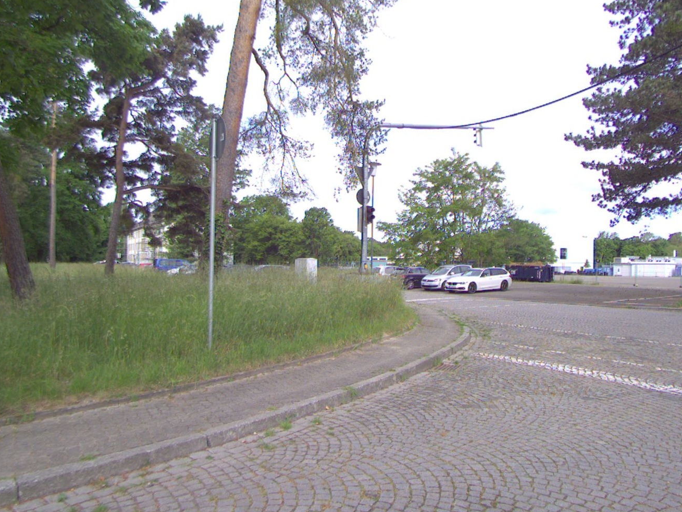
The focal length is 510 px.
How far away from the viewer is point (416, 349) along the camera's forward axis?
889cm

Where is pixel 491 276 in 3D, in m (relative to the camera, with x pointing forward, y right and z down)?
(31.19, 9.09, 1.15)

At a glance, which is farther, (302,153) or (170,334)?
(302,153)

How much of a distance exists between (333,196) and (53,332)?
29.5 ft

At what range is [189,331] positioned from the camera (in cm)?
700

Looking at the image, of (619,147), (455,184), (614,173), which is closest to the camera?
(619,147)

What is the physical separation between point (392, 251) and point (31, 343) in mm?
37722

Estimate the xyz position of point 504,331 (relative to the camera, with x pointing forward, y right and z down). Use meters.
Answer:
(12.29, 3.89, 1.72)

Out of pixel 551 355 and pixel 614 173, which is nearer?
pixel 551 355

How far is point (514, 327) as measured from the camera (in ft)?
43.5

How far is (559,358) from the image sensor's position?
8.49 m

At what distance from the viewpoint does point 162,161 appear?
29299 millimetres

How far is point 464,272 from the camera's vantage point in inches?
1201

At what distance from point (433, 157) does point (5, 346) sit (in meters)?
39.9

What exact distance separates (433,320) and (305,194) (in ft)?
18.2

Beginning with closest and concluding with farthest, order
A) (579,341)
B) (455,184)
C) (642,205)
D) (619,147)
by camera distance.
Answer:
1. (579,341)
2. (619,147)
3. (642,205)
4. (455,184)

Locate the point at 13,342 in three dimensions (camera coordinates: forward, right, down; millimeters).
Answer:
(5601, -3624, 923)

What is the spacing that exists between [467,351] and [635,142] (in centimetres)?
2045

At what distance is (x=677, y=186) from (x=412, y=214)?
17549 mm

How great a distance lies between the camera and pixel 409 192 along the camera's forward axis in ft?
139

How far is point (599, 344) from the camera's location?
1008cm

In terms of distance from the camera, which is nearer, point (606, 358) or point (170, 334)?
point (170, 334)

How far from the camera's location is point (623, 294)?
24755 mm
